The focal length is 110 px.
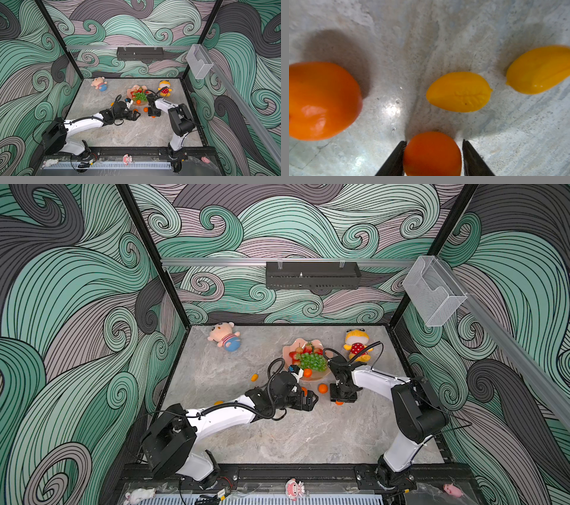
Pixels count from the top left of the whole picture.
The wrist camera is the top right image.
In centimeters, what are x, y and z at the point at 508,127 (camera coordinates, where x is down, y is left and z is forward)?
(3.2, -7.0, 9.8)

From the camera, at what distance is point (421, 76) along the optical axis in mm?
80

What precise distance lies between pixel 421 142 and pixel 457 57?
0.060 metres

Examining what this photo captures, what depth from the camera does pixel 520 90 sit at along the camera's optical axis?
67 millimetres

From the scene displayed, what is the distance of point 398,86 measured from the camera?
3.27 inches

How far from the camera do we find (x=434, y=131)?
99 millimetres

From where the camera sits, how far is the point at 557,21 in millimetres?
66

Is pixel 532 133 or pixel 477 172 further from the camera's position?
pixel 532 133

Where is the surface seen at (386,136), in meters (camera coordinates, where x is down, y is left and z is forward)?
(0.039, 0.036, 0.101)

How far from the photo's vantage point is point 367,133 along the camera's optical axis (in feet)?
0.326

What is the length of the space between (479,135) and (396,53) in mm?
93

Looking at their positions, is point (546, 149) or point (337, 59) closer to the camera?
point (337, 59)

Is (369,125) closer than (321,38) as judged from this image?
No

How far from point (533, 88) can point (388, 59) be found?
89mm

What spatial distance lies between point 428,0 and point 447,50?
29 mm

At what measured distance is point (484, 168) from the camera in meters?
0.070

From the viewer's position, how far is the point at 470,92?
0.200 feet
